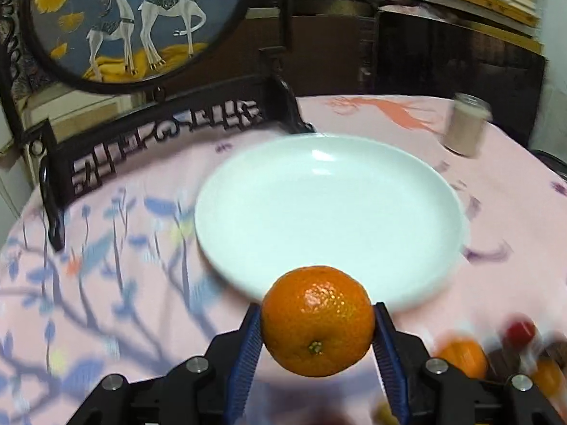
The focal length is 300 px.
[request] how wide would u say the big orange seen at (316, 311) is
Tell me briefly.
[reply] It measures about 0.042 m.
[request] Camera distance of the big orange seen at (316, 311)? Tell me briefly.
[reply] About 0.100 m from the camera.
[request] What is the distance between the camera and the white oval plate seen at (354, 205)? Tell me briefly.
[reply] 0.311 m from the camera.
